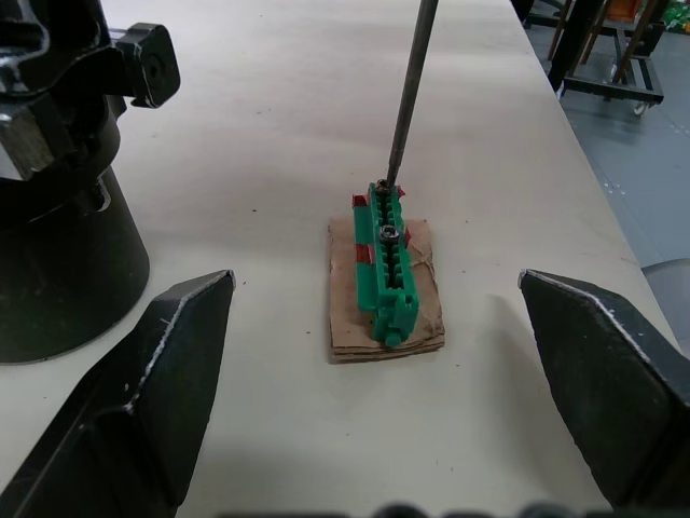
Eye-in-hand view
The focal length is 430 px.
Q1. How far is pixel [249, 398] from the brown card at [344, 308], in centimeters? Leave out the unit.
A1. 3.0

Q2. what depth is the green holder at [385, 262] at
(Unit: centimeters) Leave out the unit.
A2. 10.3

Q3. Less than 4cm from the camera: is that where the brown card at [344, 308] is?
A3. No.

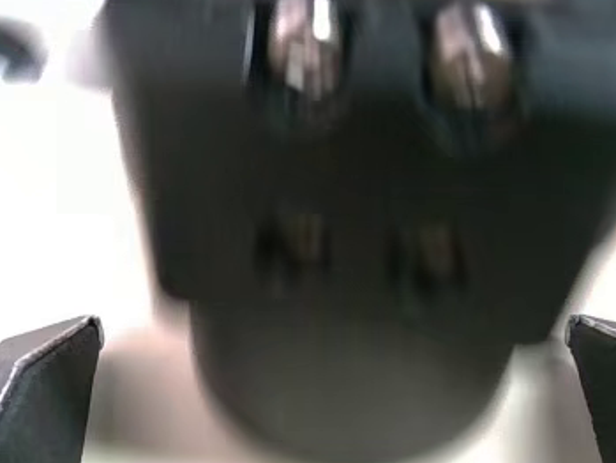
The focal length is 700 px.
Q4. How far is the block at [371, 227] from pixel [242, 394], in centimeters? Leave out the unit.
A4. 4.4

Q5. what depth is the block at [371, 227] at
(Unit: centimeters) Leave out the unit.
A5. 5.3

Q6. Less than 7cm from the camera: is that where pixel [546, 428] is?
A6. No.

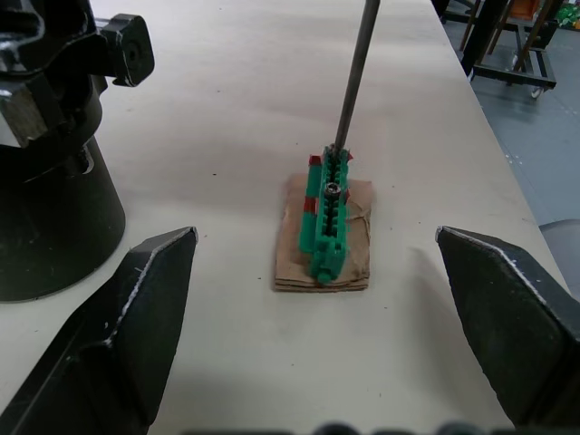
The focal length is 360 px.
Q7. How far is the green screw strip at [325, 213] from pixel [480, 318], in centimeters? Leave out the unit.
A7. 4.5

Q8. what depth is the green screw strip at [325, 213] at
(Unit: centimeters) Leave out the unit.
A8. 10.1

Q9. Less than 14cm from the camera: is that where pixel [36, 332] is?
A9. Yes.

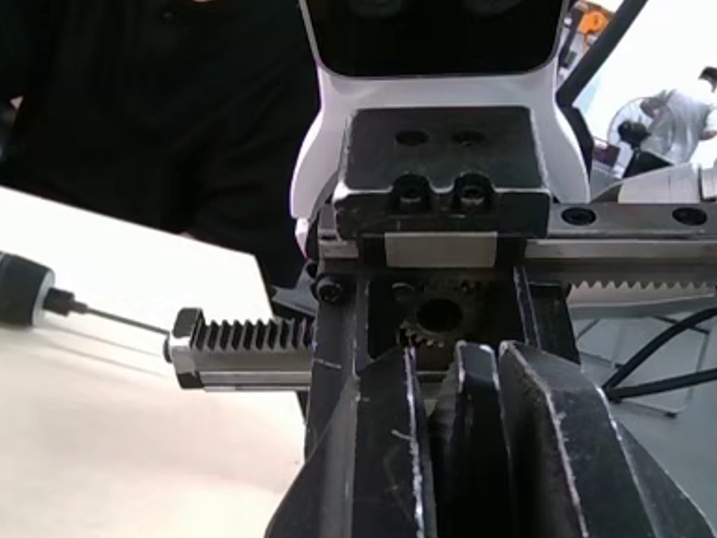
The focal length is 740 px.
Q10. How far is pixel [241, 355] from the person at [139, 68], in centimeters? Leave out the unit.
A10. 76.9

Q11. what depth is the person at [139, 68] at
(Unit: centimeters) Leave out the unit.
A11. 85.6

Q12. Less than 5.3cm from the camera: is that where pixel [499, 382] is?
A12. No.

